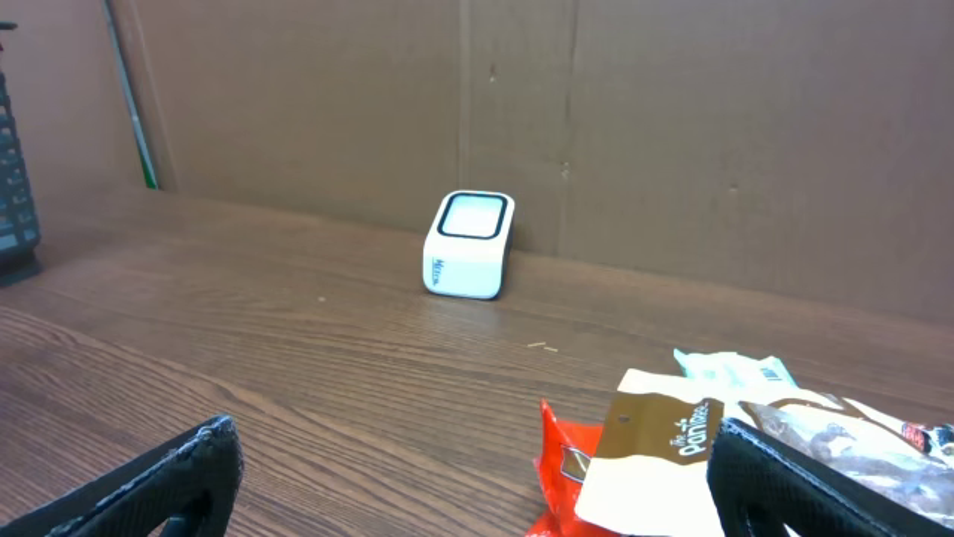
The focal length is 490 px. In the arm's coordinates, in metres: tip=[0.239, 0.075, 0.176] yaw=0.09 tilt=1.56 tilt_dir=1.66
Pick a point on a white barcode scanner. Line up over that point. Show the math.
White barcode scanner: at (468, 237)
Going straight down, the gripper lands: below the image
Gap right in the image: about -0.004 m
Gap up in the image: about 0.428 m
Image right, in the arm's axes = (cos(yaw), sin(yaw)) = (cos(0.09), sin(0.09)) = (0.996, 0.090)
Image up, in the arm's axes = (-sin(yaw), cos(yaw)) = (-0.090, 0.996)
Move = gap right * image right + gap up * image up = -0.004 * (0.996, 0.090) + 0.428 * (-0.090, 0.996) = (-0.043, 0.426) m
New position = tip + move = (0.239, 0.075) + (-0.043, 0.426) = (0.196, 0.501) m
Length of the move = sqrt((-0.043)^2 + 0.426^2) = 0.428 m
Already lined up (within 0.02 m)? 0.428 >= 0.02, so no
